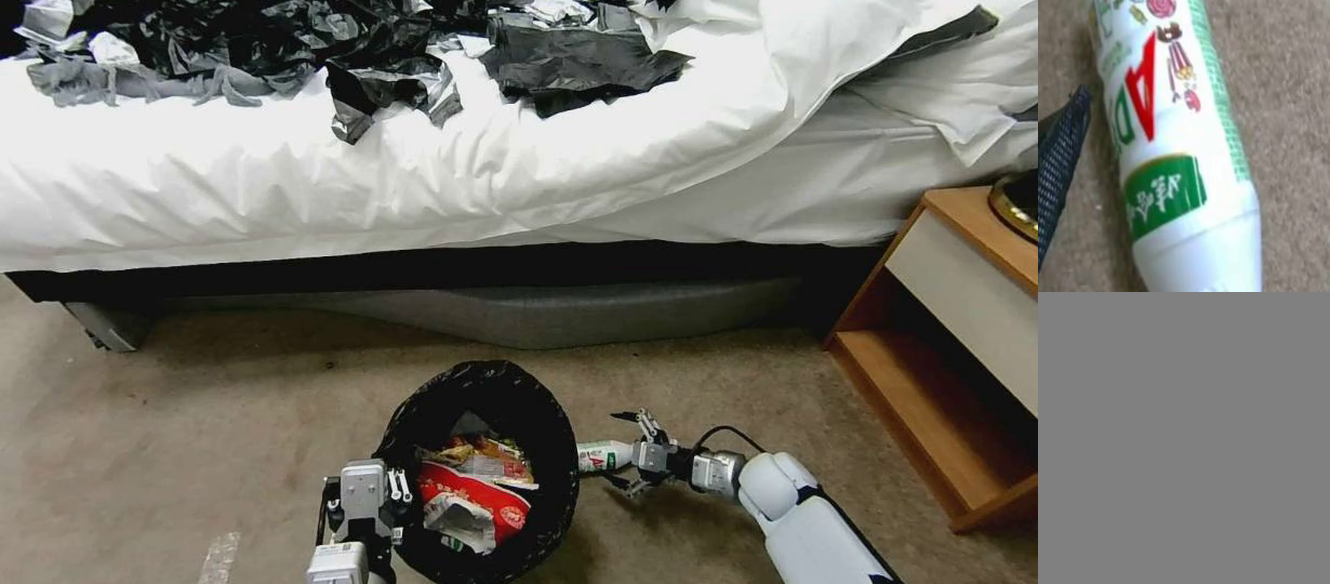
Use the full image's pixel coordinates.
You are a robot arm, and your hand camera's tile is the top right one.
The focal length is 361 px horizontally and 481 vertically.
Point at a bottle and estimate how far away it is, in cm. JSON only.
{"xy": [1173, 128], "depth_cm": 14.3}
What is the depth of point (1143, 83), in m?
0.15
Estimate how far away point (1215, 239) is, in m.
0.14
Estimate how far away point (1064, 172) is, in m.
0.10
